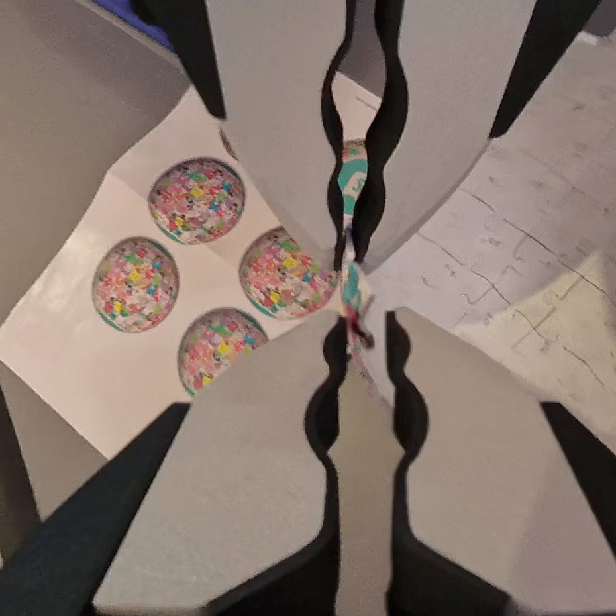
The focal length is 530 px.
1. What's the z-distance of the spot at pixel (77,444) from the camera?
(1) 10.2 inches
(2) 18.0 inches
1
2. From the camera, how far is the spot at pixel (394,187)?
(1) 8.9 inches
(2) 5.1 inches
2
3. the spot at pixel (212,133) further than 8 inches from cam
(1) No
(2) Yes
2
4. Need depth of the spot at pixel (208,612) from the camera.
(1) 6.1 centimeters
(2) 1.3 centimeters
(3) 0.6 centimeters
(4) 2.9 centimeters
1
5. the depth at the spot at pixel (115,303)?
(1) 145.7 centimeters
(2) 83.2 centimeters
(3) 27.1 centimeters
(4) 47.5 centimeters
3
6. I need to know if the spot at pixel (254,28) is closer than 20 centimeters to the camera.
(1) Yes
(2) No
1
